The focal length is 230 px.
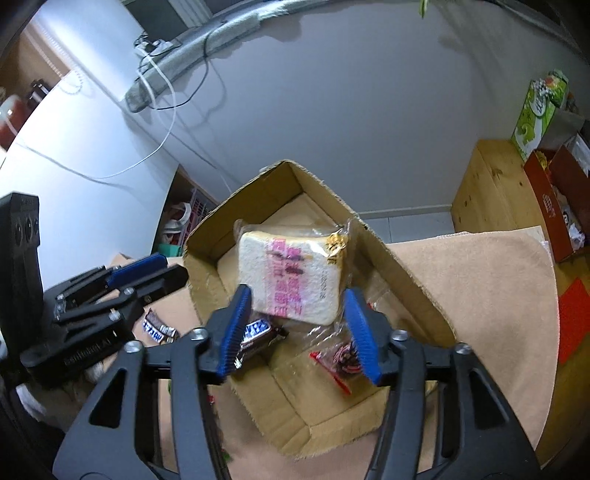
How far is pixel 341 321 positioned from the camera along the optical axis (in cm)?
19.3

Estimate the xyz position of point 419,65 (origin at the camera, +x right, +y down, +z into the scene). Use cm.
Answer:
(26.4, -35.9, 33.5)

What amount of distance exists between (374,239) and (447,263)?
0.100 metres

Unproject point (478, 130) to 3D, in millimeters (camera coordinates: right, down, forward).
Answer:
(521, -295, 446)

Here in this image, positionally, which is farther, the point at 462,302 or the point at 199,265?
the point at 199,265

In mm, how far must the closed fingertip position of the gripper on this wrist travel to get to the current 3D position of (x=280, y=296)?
81

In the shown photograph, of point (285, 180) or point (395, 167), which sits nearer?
point (285, 180)

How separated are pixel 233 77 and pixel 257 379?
54.9 centimetres

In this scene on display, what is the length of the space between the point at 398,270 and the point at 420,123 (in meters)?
0.511

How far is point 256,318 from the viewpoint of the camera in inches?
8.81

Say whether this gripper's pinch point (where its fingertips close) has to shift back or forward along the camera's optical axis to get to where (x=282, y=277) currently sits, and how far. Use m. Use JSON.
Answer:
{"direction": "forward", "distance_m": 0.075}

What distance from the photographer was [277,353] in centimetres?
21.6

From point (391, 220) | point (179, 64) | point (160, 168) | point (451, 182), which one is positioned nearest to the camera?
point (179, 64)

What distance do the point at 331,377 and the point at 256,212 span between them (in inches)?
8.09

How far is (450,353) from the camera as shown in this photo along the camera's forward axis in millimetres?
61

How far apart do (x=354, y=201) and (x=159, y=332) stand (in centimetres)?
77.0

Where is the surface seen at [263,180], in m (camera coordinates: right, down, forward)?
(-0.037, -0.059, 0.249)

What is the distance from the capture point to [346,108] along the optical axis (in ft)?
1.575

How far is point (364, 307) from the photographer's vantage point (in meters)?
0.095

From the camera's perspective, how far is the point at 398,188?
0.749m

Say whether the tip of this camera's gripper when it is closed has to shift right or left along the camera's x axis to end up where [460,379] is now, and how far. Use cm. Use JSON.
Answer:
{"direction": "right", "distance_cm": 5.2}

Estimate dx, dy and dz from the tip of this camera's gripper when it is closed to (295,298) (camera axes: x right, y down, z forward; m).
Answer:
(-0.001, 0.022, 0.069)

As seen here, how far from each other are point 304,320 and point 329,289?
1.49 inches

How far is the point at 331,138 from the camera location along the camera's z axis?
579 mm

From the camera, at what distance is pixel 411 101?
0.429 metres

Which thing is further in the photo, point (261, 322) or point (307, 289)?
point (261, 322)

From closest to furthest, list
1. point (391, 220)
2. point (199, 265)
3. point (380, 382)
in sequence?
point (380, 382), point (199, 265), point (391, 220)
